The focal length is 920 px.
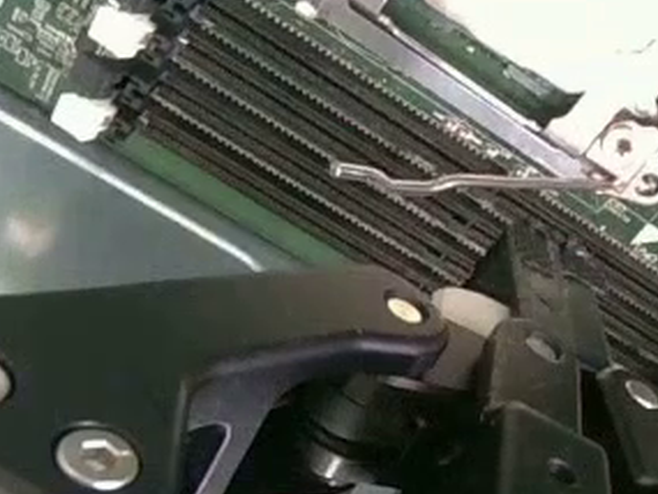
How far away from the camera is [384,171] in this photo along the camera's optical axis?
0.202 m

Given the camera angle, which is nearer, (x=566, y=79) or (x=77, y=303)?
(x=77, y=303)

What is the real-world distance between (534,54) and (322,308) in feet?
0.310

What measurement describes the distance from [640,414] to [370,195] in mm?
103

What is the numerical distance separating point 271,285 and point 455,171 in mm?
103

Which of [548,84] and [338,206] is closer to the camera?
[548,84]

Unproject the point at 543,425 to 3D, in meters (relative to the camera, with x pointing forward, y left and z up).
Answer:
(0.094, -0.023, -0.019)

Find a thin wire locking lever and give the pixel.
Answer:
[465, 181]

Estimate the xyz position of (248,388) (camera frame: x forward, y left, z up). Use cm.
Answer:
(9.2, 0.8, -1.4)

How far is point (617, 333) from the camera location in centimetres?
20.9

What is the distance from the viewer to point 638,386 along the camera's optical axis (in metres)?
0.120

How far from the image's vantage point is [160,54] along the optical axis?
18.8 centimetres

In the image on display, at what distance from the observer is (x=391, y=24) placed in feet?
0.600

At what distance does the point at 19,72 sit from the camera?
21.0cm

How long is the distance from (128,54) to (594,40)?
3.47 inches

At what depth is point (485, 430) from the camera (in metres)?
0.095

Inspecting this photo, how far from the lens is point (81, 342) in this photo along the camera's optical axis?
83mm

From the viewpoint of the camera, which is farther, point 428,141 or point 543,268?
point 428,141
